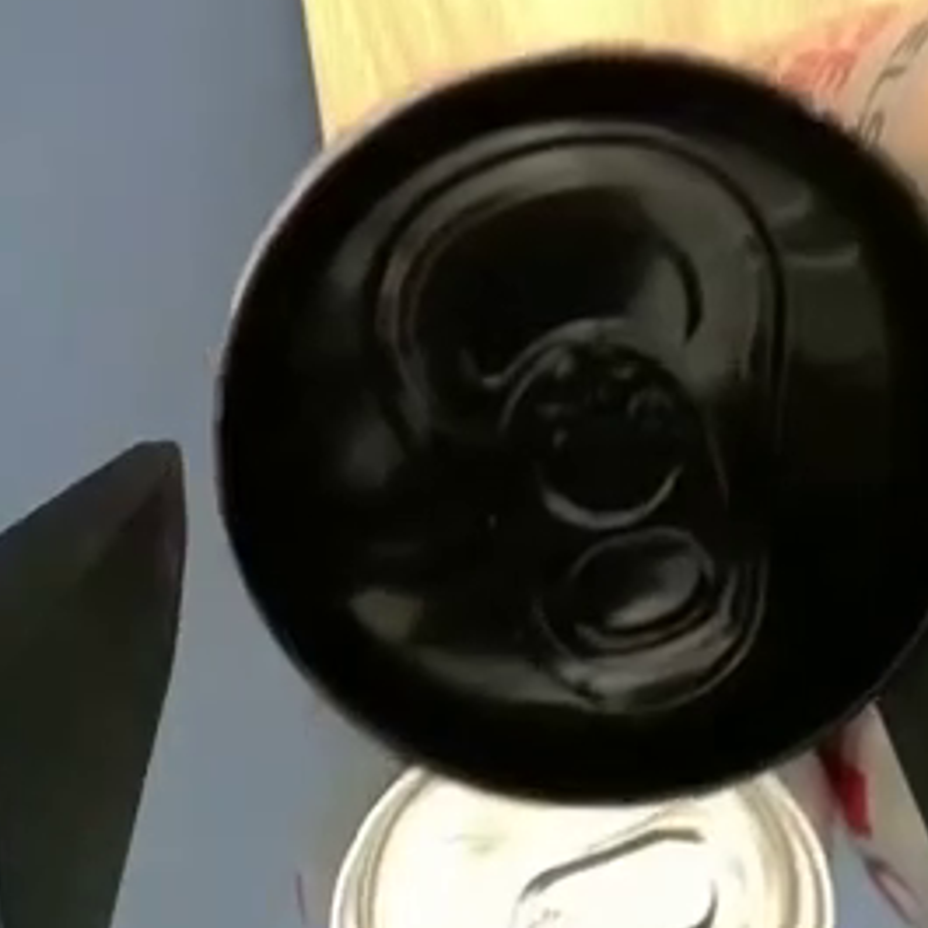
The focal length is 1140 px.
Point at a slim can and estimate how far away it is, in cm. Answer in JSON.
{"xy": [478, 870], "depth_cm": 12.4}
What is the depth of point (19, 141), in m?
0.273
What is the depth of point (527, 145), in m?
0.084
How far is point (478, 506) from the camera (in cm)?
9.0
